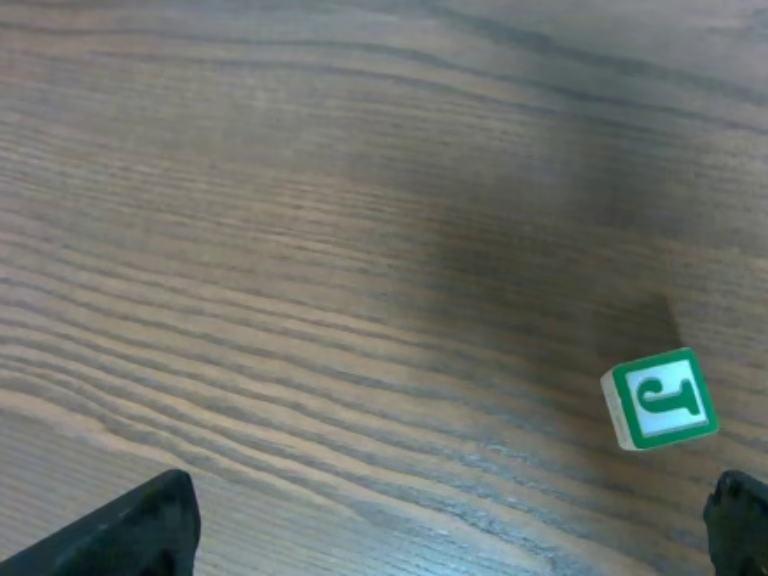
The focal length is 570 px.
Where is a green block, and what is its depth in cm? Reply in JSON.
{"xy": [655, 388], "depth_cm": 19.7}
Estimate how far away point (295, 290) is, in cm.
25.5
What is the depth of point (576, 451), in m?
0.224
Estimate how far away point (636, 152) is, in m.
0.249
